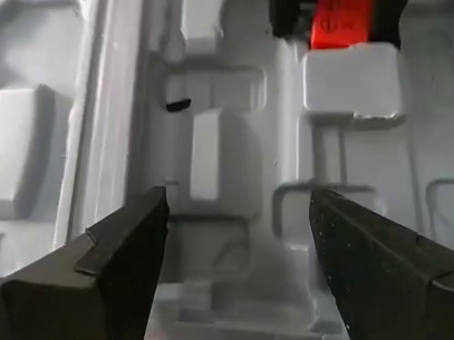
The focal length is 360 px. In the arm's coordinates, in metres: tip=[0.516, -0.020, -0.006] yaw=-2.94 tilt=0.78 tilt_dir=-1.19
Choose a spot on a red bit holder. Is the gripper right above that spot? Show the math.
Red bit holder: pixel (344, 6)
Spot straight below the gripper: (238, 205)
Offset right in the image: about 0.038 m
Offset up in the image: about 0.061 m
Image right, in the arm's axes = (cos(yaw), sin(yaw)) = (cos(-2.94), sin(-2.94)) = (-0.980, -0.200)
Image up, in the arm's axes = (-sin(yaw), cos(yaw)) = (0.200, -0.980)
Move = offset right * image right + offset up * image up = 0.038 * (-0.980, -0.200) + 0.061 * (0.200, -0.980) = (-0.025, -0.067) m
Target = tip + move = (0.516, -0.020) + (-0.025, -0.067) = (0.491, -0.087) m
Distance to move = sqrt((-0.025)^2 + (-0.067)^2) = 0.072 m
Lined up (within 0.02 m)? 0.072 >= 0.02, so no
